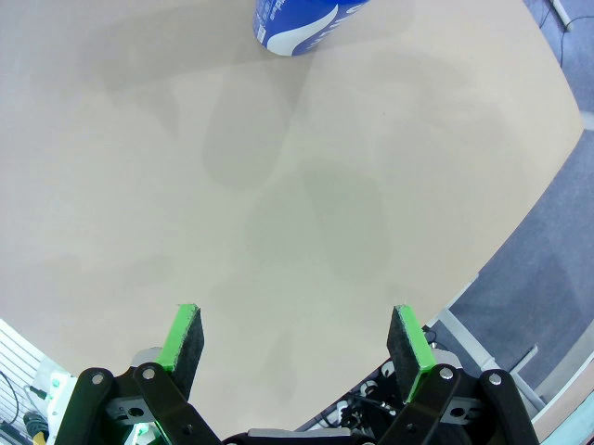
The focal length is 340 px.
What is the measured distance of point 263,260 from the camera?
269 mm

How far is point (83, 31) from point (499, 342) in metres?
2.10

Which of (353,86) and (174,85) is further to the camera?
(353,86)

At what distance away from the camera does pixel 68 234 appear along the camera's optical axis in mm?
233

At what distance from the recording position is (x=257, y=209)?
255 mm

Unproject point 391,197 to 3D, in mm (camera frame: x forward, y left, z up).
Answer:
(269, -77, 28)

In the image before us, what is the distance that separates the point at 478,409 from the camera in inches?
3.32

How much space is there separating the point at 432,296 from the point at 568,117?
0.26 metres

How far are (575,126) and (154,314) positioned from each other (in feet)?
1.60

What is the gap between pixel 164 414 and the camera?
0.07 metres

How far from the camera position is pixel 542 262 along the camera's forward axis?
4.804 ft

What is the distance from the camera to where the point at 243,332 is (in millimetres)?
289

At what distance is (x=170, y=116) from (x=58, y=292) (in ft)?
0.62

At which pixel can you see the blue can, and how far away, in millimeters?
[295,20], 146 millimeters

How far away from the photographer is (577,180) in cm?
133.6

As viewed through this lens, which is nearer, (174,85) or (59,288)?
(174,85)

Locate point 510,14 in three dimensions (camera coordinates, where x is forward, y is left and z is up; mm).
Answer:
(227, -205, 210)

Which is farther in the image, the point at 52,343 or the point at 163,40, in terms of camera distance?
the point at 52,343
